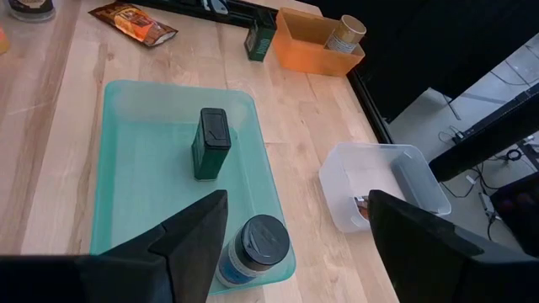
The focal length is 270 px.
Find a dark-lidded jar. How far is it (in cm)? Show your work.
Location: (257, 248)
Opposite edges: (235, 237), (268, 269)
Size in pixels = sqrt((268 - 235)^2 + (269 - 237)^2) = 46 px
True size: about 3.9 cm
Distance from the camera = focal length * true size / size in pixels = 270 * 3.9 / 46 = 22.9 cm
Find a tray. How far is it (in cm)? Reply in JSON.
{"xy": [148, 188], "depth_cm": 33.4}
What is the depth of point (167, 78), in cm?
44.2
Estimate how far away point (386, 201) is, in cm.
9.1
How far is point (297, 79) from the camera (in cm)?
56.9
